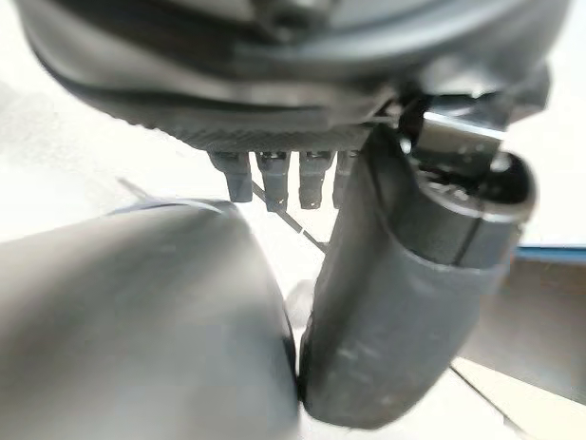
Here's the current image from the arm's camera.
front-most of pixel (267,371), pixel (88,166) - pixel (267,371)
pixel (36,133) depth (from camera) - 23.9 in
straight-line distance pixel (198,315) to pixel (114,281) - 1.1 in
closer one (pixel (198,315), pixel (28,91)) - pixel (198,315)
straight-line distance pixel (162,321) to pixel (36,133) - 29.1 in
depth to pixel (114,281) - 3.2 in
